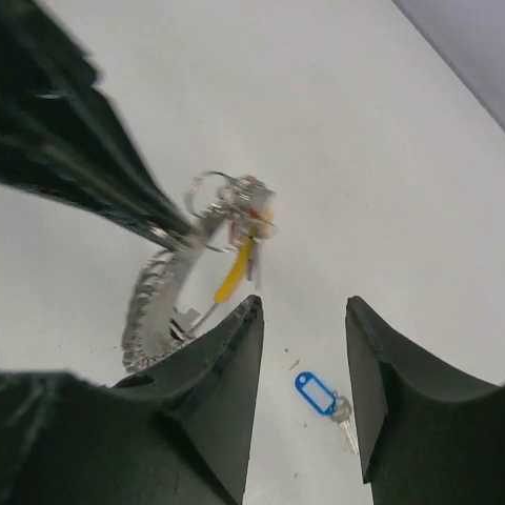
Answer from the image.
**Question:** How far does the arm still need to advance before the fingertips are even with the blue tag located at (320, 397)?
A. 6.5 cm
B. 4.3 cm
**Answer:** A. 6.5 cm

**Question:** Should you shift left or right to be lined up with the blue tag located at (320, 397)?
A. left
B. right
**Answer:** B. right

